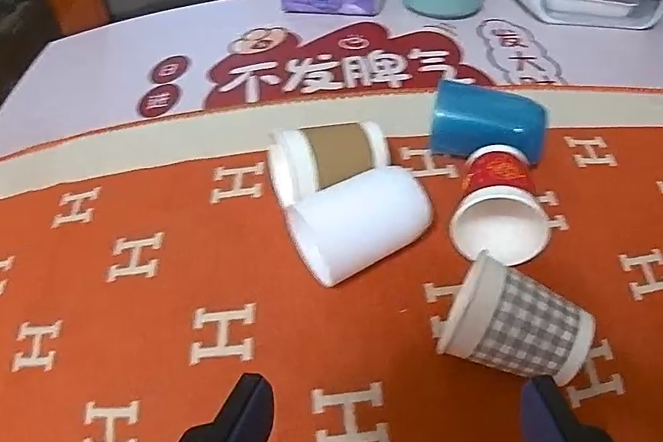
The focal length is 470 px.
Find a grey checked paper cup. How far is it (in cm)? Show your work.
Location: (518, 327)
Edge pixels: (502, 371), (539, 282)
Size in pixels = √((539 − 502)² + (371 − 282)²) = 96 px
Actual size ≈ 6.1 cm
Depth = focal length × actual size / size in pixels = 470 × 6.1 / 96 = 29.9 cm
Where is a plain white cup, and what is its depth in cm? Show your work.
Location: (361, 227)
Edge pixels: (299, 252), (421, 187)
Size in pixels = √((421 − 299)² + (252 − 187)²) = 138 px
Actual size ≈ 10.5 cm
Depth = focal length × actual size / size in pixels = 470 × 10.5 / 138 = 35.8 cm
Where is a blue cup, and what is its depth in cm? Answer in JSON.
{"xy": [485, 122], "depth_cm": 39.4}
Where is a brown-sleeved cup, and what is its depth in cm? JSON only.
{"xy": [328, 155], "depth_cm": 35.1}
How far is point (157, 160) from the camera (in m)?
0.422
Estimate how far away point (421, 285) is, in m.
0.357
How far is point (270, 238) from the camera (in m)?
0.374
